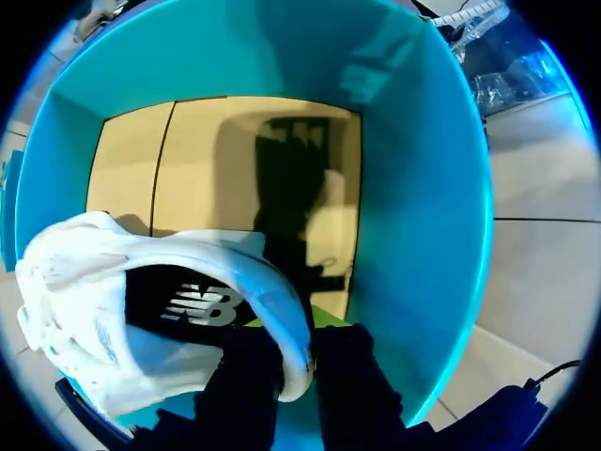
Of the spot at (405, 325) and the spot at (221, 171), the one with the larger depth is the spot at (221, 171).
When the spot at (377, 227) and the spot at (341, 161) are compared by camera distance, the farther is the spot at (341, 161).
Of the two, the spot at (325, 82) and the spot at (168, 170), the farther is the spot at (168, 170).
The estimated depth of the spot at (278, 189) from the camera is 0.18m.
